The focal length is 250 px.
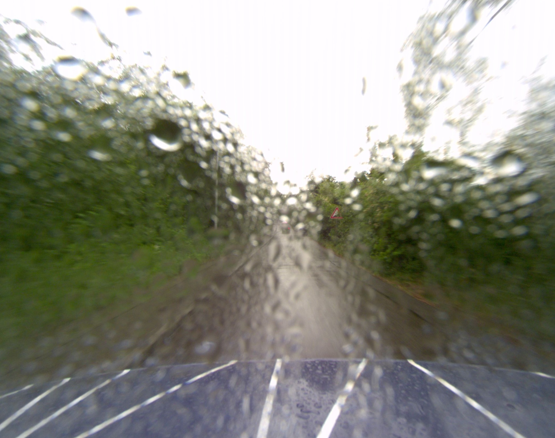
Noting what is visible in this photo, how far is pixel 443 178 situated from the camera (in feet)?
17.6

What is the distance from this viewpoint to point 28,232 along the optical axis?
5.12 metres

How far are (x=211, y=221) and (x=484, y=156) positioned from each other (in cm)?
1336

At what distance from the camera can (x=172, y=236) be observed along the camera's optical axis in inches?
362

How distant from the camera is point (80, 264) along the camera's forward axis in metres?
5.22

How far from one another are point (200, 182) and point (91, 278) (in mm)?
9116

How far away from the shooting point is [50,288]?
12.6 ft

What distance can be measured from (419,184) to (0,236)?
7714 millimetres

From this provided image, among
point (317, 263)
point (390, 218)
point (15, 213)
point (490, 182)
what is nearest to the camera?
point (490, 182)

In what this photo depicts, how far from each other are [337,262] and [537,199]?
28.0 feet

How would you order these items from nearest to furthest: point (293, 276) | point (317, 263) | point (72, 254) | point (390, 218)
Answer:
point (72, 254), point (390, 218), point (293, 276), point (317, 263)

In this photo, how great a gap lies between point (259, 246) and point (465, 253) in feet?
54.3

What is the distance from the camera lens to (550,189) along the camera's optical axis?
3429 millimetres

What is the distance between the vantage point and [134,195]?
26.6 ft

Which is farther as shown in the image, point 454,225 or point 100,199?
point 100,199

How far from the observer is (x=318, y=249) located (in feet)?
60.1

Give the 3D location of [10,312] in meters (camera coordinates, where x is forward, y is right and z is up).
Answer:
(3.35, -3.53, -1.24)

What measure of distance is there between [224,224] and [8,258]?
38.2ft

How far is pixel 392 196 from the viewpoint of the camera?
7.57 m

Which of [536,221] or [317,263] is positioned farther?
[317,263]

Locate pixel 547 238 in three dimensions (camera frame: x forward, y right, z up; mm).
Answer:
(3308, 3553, -268)

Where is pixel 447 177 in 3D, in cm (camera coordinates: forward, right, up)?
(531, 354, 84)

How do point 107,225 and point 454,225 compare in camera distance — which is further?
point 107,225
